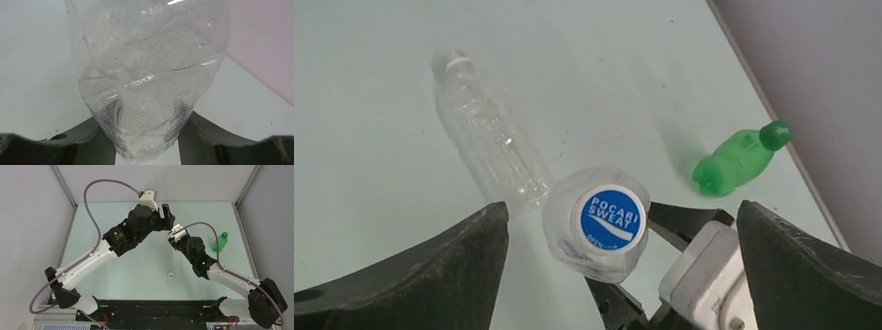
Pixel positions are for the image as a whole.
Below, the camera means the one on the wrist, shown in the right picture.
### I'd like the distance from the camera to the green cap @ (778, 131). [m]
Depth: 0.497 meters.

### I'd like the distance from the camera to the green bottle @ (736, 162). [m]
Depth: 0.553 meters.

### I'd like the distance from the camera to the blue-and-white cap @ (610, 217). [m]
Depth: 0.185 meters.

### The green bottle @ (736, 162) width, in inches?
About 2.3 inches across.

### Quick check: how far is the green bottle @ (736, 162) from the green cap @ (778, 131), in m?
0.074 meters or so.

